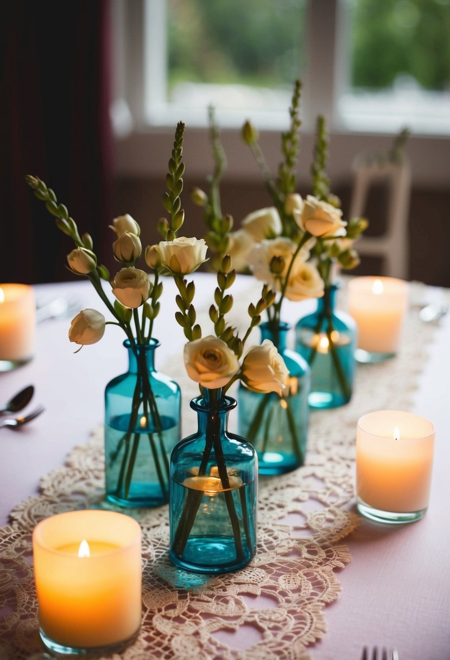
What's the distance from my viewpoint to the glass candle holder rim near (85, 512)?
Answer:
73.6 centimeters
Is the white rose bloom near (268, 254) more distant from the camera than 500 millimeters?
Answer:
yep
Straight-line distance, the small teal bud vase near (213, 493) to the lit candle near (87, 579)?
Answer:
12.3 centimeters
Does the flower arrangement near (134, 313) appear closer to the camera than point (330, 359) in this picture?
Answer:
yep
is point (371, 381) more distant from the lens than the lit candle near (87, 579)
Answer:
yep
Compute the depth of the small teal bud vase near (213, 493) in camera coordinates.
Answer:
77.7 centimeters
